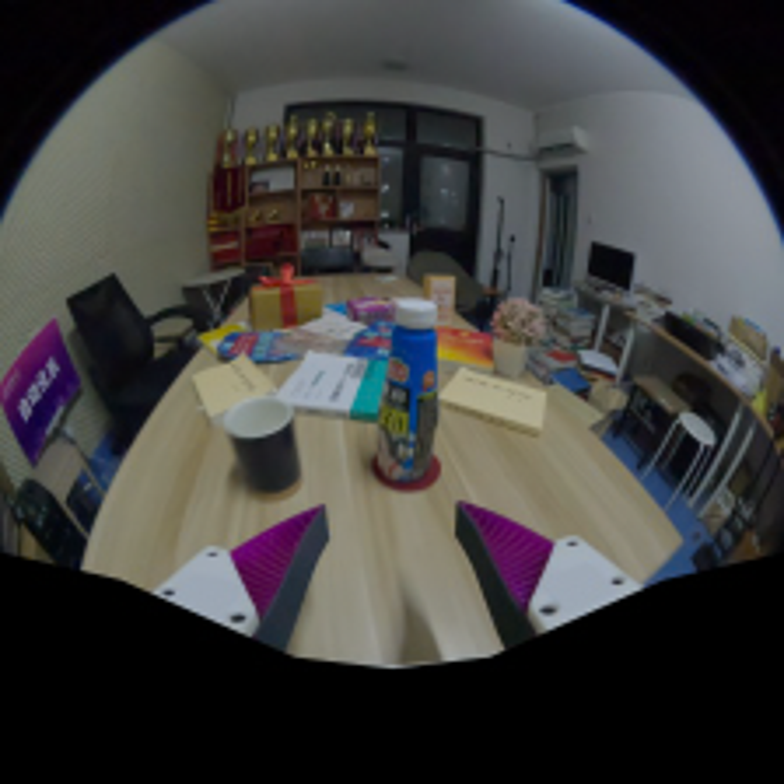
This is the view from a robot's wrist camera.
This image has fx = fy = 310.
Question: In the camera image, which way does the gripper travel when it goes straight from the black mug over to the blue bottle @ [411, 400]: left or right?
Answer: right

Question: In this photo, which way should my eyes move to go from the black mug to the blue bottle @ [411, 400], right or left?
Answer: right

